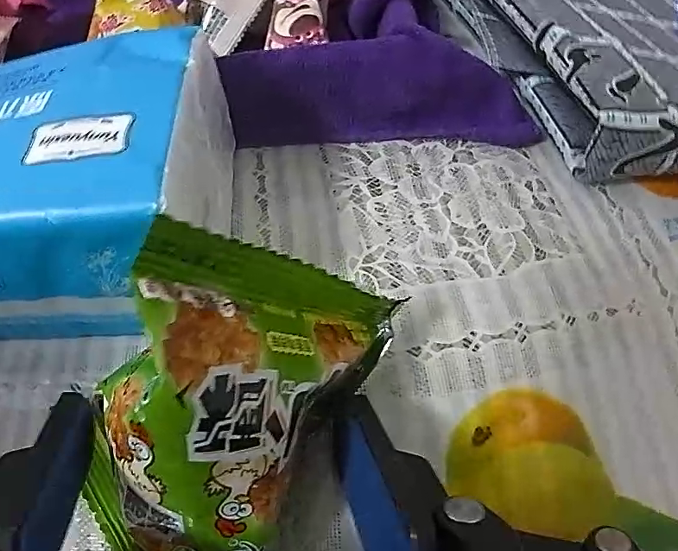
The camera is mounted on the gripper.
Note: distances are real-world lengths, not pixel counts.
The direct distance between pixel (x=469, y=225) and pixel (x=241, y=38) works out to 14 centimetres.
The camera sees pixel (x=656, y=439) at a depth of 12 centimetres.
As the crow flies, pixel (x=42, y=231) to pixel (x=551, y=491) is 13 centimetres.
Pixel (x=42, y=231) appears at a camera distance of 10 centimetres.
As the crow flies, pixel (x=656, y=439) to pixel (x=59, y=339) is 17 centimetres.
